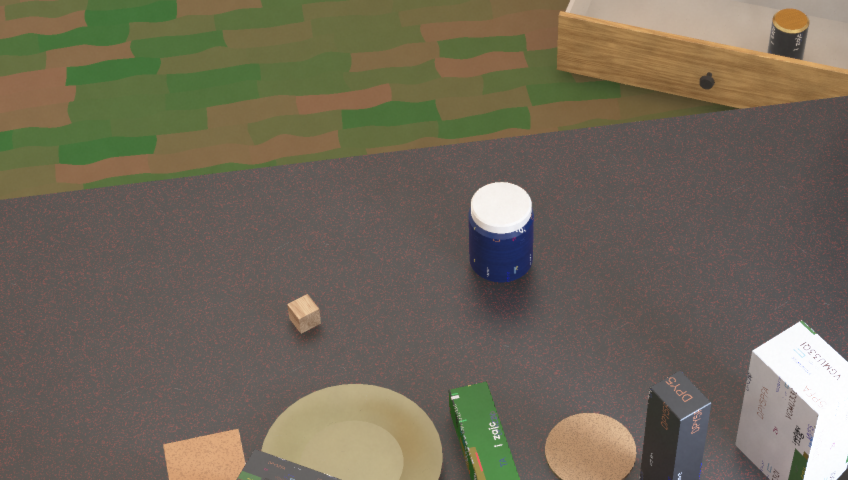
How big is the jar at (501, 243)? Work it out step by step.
Physical size ≈ 11.6 cm
Edges: (501, 182), (501, 281)
Apparent size = 281 − 182 = 99 px
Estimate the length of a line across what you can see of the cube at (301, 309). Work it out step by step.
Physical size ≈ 3.7 cm
Edges: (296, 299), (311, 327)
Apparent size = √((311 − 296)² + (327 − 299)²) = 32 px
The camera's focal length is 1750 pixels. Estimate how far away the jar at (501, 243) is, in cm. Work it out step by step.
Depth = focal length × physical size / apparent size = 1750 × 11.6 / 99 = 205.1 cm
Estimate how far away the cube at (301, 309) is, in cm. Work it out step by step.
Depth = focal length × physical size / apparent size = 1750 × 3.7 / 32 = 202.3 cm
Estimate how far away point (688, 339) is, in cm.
197.6
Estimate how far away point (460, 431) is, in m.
1.86
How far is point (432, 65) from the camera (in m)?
3.31
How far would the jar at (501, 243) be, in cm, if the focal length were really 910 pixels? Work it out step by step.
Depth = focal length × physical size / apparent size = 910 × 11.6 / 99 = 106.6 cm
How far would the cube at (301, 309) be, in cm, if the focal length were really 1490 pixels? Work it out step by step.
Depth = focal length × physical size / apparent size = 1490 × 3.7 / 32 = 172.3 cm
